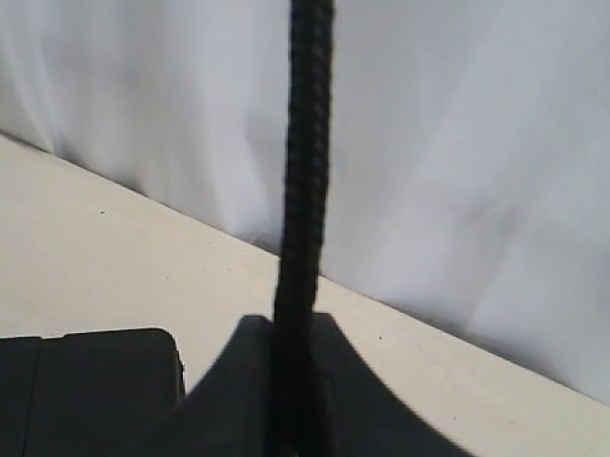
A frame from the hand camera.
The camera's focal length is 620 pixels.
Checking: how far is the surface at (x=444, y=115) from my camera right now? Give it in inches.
14.6 inches
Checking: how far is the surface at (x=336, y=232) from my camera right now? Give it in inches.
18.6 inches
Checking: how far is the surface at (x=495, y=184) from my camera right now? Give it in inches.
15.3 inches
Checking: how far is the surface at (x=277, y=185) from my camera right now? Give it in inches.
18.5 inches
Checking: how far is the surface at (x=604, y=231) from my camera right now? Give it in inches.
14.8 inches
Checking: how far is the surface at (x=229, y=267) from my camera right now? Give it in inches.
19.3 inches
